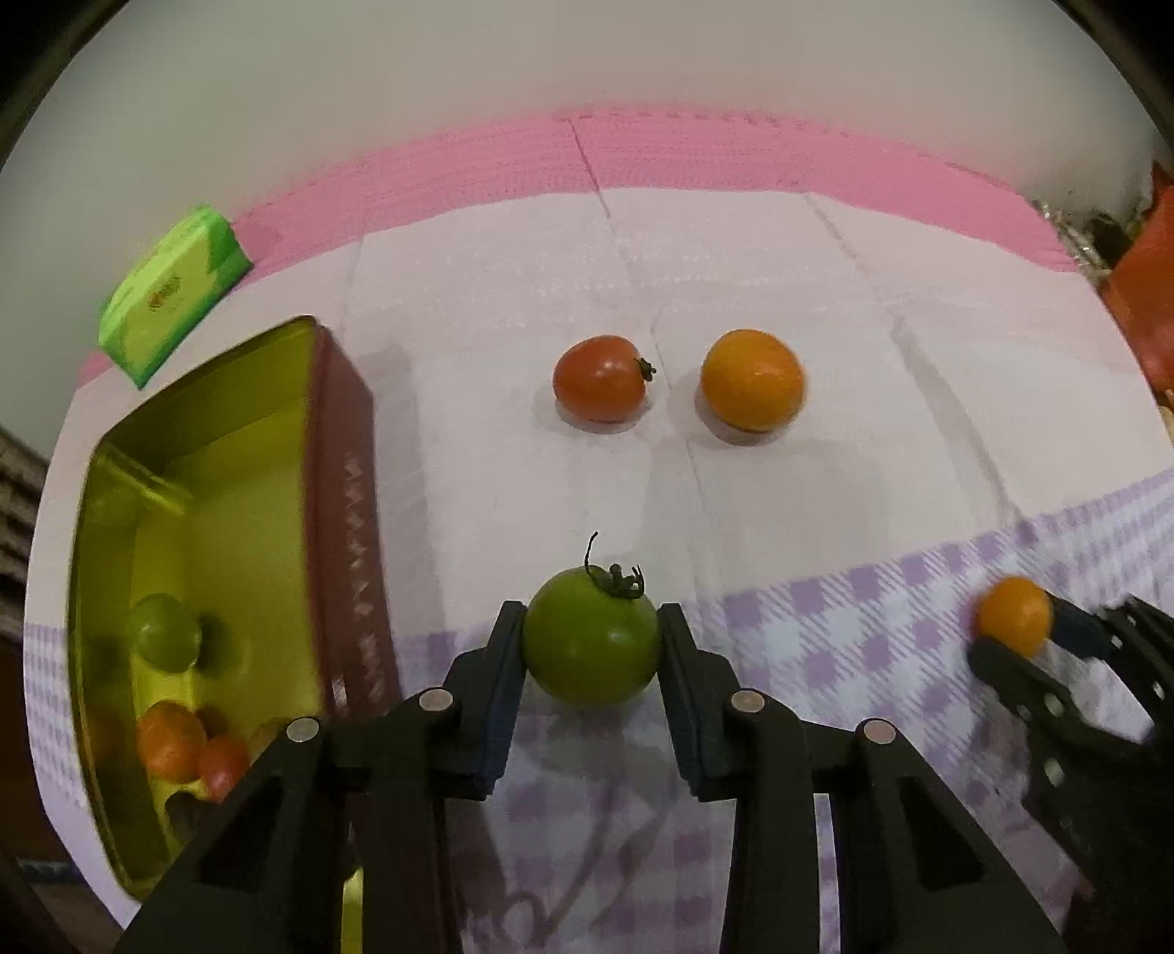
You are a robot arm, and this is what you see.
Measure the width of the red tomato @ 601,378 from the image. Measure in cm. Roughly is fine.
Looks like 3 centimeters.
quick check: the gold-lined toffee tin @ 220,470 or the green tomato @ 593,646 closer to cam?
Looks like the green tomato.
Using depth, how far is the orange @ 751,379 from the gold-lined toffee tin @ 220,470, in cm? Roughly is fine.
The distance is about 24 centimeters.
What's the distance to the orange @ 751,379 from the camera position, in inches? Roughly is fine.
That's 6 inches.
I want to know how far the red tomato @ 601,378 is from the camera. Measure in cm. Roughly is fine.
Close to 15 centimeters.
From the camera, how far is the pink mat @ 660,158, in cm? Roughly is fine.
I'd say 25 centimeters.
